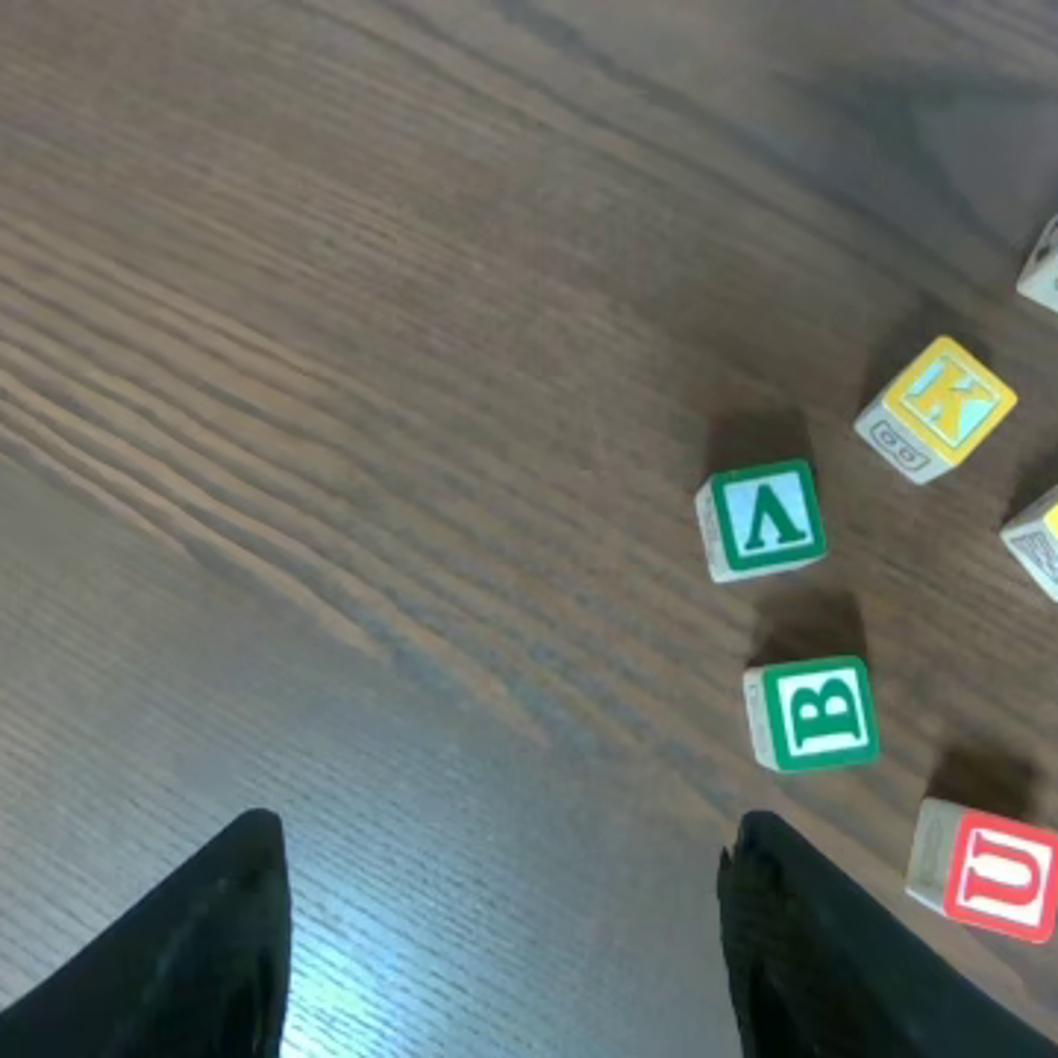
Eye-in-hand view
Question: So how far away from us is the pale block near (756,504) in this picture?
Answer: Approximately 28.5 cm

Question: how wide would u say the pale block near (756,504) is
Answer: Approximately 3.4 cm

